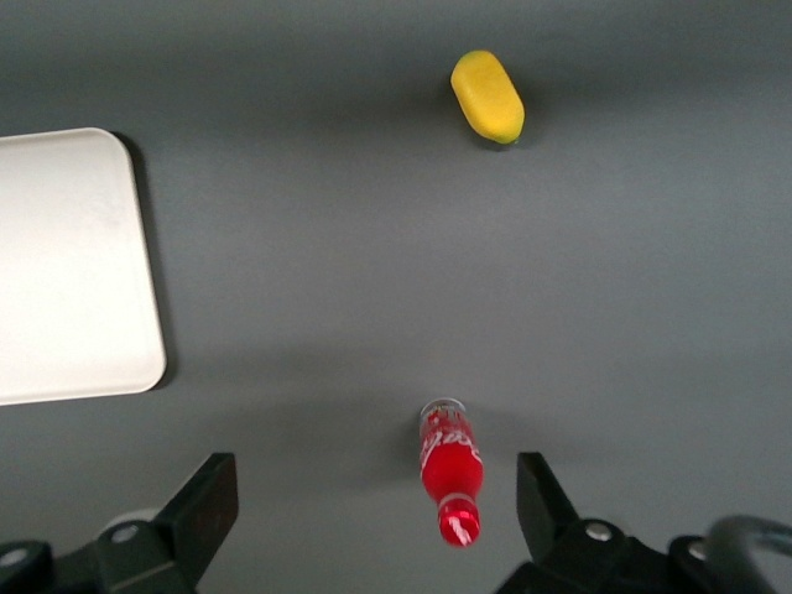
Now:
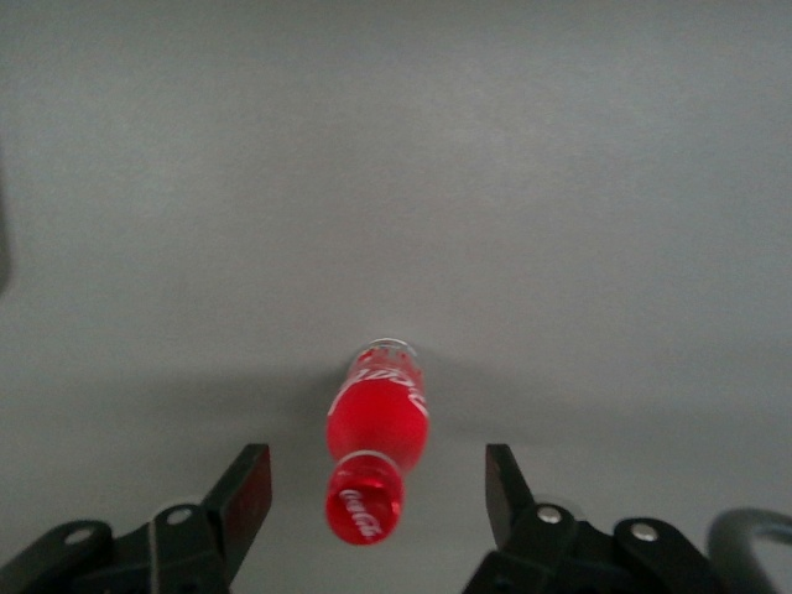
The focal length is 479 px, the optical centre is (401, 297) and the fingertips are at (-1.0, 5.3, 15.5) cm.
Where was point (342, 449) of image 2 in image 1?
[439, 493]
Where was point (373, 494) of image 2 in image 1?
[465, 519]
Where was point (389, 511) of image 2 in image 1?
[474, 528]
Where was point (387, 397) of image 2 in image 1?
[459, 455]
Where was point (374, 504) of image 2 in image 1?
[466, 525]
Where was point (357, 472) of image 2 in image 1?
[454, 507]
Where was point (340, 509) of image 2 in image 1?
[450, 530]
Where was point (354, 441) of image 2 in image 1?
[446, 487]
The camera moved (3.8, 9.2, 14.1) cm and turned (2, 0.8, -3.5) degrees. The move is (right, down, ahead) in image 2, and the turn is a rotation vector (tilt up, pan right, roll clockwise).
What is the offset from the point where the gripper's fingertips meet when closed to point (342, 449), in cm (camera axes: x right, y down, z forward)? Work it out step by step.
Same point in image 1: (439, 493)
Lens distortion: small
With the camera's turn undone = (439, 493) rotated by (-2, -0.8, 3.5) degrees = (420, 514)
Shift in x = 420 - 342 = 78 px
Pixels from centre = 420 - 401 = 19 px
Depth = (focal length · move right - pixels from centre · move ahead) / shift = (479 · 3.8 - 19 · 14.1) / 78 = (1820.2 - 267.9) / 78 = 1552.3 / 78 = 19.9 cm
Right of the camera = (x - centre x) · depth / focal length = (342 - 401) · 19.9 / 479 = -2.5 cm
Down from the camera = (y - centre y) · depth / focal length = (449 - 297) · 19.9 / 479 = 6.3 cm
From the fingertips = (right, down, depth) - fingertips = (-2.5, 6.3, 19.9) - (-1.0, 5.3, 15.5) = (-1.5, 1.0, 4.4) cm
Between the fingers? no
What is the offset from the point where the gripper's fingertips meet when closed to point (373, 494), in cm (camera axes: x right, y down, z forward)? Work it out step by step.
Same point in image 1: (465, 519)
Lens distortion: small
With the camera's turn undone = (465, 519) rotated by (-2, -0.8, 3.5) degrees = (445, 543)
Shift in x = 445 - 373 = 72 px
Pixels from centre = 445 - 401 = 44 px
Depth = (focal length · move right - pixels from centre · move ahead) / shift = (479 · 3.8 - 44 · 14.1) / 72 = (1820.2 - 620.4) / 72 = 1199.8 / 72 = 16.7 cm
Right of the camera = (x - centre x) · depth / focal length = (373 - 401) · 16.7 / 479 = -1.0 cm
Down from the camera = (y - centre y) · depth / focal length = (494 - 297) · 16.7 / 479 = 6.9 cm
From the fingertips = (right, down, depth) - fingertips = (-1.0, 6.9, 16.7) - (-1.0, 5.3, 15.5) = (0.0, 1.6, 1.2) cm
Between the fingers? maybe
